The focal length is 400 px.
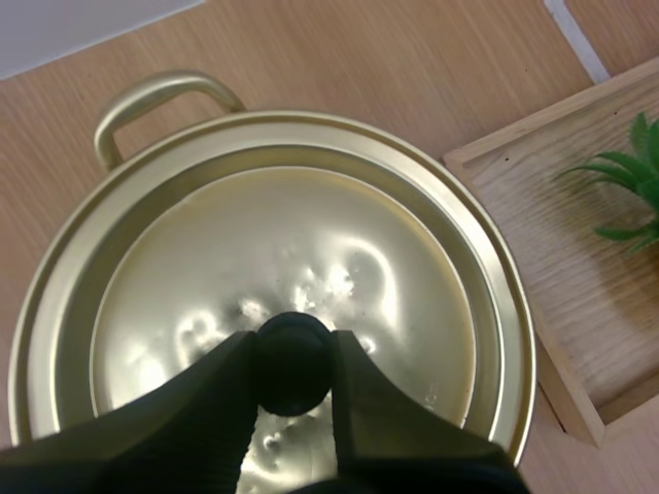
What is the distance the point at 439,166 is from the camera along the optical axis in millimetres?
148

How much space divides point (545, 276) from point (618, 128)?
10.1 centimetres

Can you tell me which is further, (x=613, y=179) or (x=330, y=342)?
(x=613, y=179)

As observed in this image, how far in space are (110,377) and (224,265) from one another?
2.12 inches

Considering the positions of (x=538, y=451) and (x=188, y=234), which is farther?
(x=538, y=451)

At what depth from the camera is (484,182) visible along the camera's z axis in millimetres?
220

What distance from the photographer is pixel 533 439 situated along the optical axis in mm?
211

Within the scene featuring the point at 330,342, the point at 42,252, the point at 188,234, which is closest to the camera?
the point at 330,342

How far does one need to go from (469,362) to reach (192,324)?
99mm

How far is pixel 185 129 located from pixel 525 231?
17.8 centimetres

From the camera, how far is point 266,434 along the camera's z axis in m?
0.129

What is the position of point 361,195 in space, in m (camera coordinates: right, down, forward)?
(0.009, -0.019, 0.148)

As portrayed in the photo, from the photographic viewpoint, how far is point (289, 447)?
0.130 metres

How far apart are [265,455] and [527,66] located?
0.836ft

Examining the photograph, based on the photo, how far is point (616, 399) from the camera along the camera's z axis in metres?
0.206

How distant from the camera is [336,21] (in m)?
0.239

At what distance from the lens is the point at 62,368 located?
127 millimetres

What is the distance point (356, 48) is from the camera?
0.237 meters

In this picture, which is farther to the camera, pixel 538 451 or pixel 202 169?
pixel 538 451

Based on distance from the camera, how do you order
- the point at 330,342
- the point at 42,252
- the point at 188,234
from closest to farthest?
the point at 330,342 < the point at 188,234 < the point at 42,252

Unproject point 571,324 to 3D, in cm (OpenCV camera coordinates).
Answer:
(12.6, 4.2, 21.3)

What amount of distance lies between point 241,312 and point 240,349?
1.17 inches

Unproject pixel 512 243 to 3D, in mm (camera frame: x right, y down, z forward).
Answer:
(95, -1, 216)
